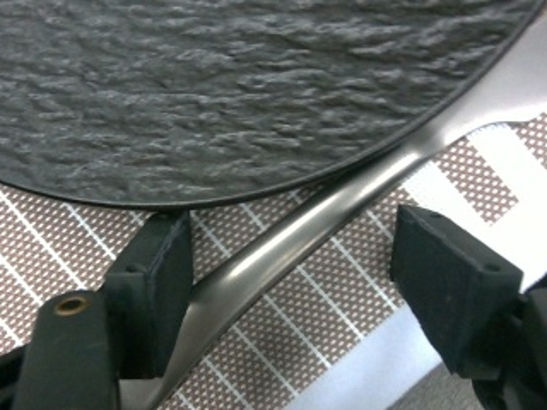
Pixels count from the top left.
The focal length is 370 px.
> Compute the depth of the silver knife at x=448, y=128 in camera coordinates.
Somewhere near 0.107 m.
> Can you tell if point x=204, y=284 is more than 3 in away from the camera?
Yes.
